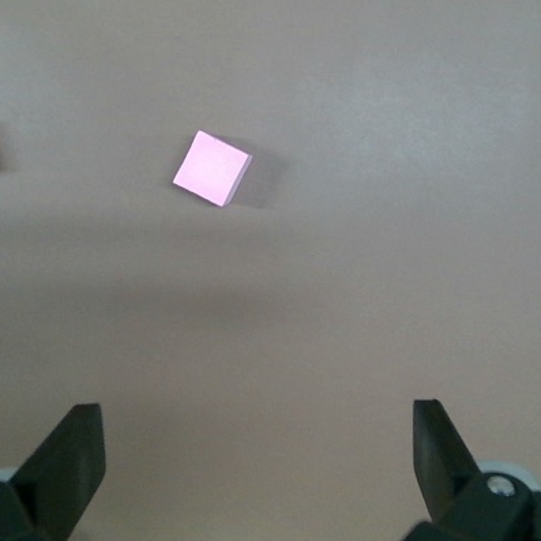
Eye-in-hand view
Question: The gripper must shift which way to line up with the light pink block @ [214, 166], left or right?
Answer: Left

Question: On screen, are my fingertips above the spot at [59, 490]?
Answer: Yes

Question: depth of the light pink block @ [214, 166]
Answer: 56.0 cm

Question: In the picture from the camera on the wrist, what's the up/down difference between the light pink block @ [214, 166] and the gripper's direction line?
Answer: Up: 6.5 cm

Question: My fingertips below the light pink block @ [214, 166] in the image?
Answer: Yes

